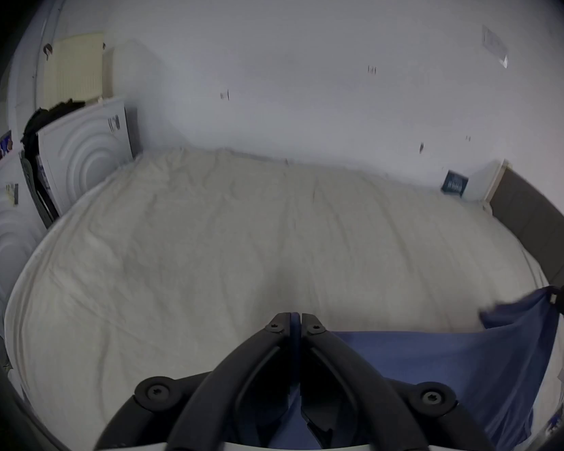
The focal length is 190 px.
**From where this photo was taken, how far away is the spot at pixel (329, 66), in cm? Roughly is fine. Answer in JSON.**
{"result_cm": 63}

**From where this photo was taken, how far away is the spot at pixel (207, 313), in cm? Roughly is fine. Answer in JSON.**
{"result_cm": 27}

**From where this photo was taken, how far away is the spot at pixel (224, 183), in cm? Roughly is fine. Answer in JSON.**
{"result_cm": 59}

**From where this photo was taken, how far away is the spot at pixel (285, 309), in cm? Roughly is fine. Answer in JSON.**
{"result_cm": 29}

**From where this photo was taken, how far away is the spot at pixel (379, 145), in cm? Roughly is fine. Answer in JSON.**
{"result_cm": 80}

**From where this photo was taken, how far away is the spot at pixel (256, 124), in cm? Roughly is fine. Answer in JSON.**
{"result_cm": 85}

